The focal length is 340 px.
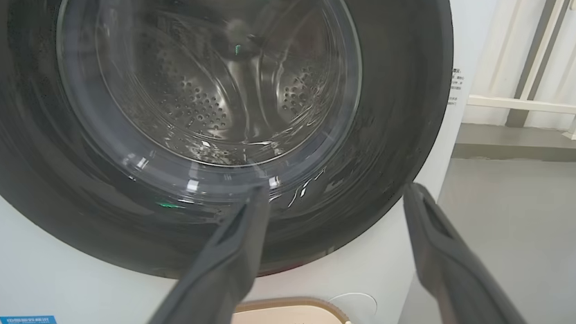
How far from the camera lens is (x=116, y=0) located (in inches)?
14.05

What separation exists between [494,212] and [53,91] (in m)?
1.13

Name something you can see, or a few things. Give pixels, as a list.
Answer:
- glass (208, 53)

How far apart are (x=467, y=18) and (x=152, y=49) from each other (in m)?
0.35

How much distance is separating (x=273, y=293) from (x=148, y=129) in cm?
29.2

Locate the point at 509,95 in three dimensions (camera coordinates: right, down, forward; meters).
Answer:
(1.149, -0.349, 1.589)

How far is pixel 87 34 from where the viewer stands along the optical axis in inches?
14.46

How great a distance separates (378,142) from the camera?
38.5 cm

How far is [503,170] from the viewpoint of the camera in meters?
1.28

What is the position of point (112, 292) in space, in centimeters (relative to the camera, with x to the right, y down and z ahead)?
(-23.0, 17.4, 49.0)

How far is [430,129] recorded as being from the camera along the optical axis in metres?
0.37

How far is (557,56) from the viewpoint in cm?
148.6

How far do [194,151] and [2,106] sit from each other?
0.600 ft

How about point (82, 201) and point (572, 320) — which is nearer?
point (82, 201)

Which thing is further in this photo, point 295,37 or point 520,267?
point 520,267

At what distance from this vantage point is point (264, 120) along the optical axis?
1.431 ft

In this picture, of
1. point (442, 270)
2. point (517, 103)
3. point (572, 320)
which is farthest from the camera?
point (517, 103)

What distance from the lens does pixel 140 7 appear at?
365 millimetres
